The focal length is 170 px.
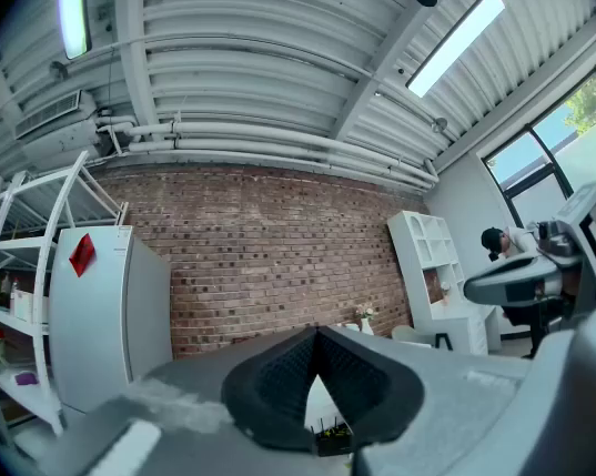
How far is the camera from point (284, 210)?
1.530m

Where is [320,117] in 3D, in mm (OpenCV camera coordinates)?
(215, -1282, 1539)

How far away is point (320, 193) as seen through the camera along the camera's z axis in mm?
1727

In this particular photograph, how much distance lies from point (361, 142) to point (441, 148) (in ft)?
4.497

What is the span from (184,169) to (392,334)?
242.4 centimetres

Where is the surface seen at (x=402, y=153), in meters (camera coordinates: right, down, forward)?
(1.464, -1.218, 1.981)

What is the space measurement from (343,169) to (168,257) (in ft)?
6.131

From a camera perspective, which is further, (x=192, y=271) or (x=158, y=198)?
(x=158, y=198)

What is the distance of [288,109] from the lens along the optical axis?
1.443 meters

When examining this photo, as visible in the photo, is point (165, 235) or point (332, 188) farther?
point (332, 188)

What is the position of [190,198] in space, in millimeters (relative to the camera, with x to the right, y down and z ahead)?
(-943, -349, 1328)

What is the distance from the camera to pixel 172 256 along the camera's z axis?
111.7cm

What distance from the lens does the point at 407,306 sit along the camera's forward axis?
1.480m

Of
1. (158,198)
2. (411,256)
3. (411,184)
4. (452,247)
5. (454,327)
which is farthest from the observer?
(411,184)

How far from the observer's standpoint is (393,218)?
65.95 inches

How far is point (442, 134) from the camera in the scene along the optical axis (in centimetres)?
162.3

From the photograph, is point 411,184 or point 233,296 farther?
point 411,184

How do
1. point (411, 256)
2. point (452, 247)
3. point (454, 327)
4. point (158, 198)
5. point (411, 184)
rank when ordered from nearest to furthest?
point (454, 327) < point (158, 198) < point (411, 256) < point (452, 247) < point (411, 184)

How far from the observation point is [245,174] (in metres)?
1.574

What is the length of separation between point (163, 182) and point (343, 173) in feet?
6.212

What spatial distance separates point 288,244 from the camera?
1.409m

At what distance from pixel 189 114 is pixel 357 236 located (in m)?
2.119

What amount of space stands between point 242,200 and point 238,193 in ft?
0.276
